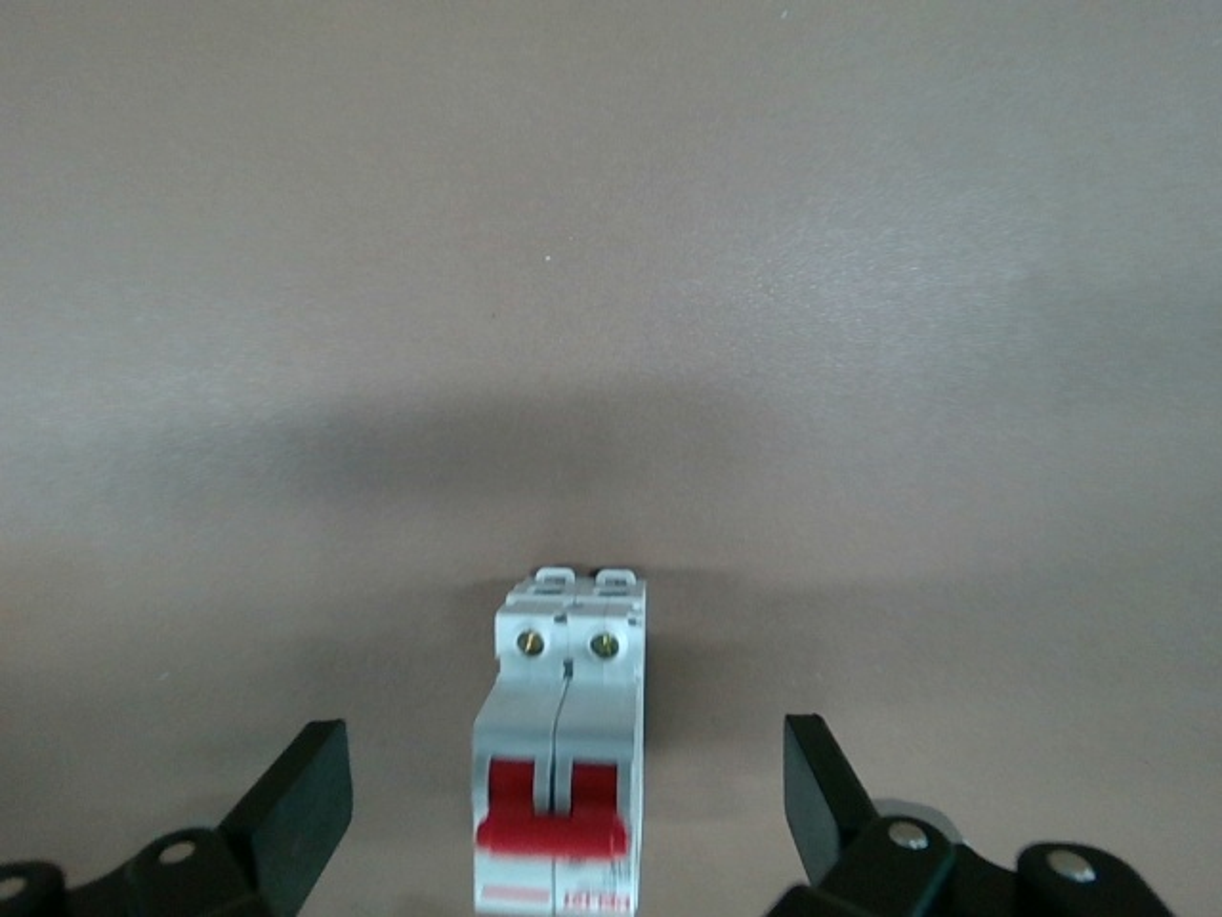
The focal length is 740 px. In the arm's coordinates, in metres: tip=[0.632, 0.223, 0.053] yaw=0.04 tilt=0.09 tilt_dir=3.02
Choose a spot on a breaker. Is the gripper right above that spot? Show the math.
Breaker: pixel (558, 736)
Where the gripper would land: (567, 730)
Offset right in the picture ≈ -0.001 m
Offset up in the picture ≈ 0.001 m
Picture right, in the arm's axes = (cos(yaw), sin(yaw)) = (cos(0.04), sin(0.04)) = (0.999, 0.040)
Picture up, in the arm's axes = (-sin(yaw), cos(yaw)) = (-0.040, 0.999)
Move = offset right · picture right + offset up · picture up = -0.001 · (0.999, 0.040) + 0.001 · (-0.040, 0.999) = (-0.001, 0.001) m
Target = tip + move = (0.632, 0.223) + (-0.001, 0.001) = (0.631, 0.224) m
Distance to move = √((-0.001)² + 0.001²) = 0.001 m
Lined up (within 0.02 m)? 0.001 < 0.02, so yes
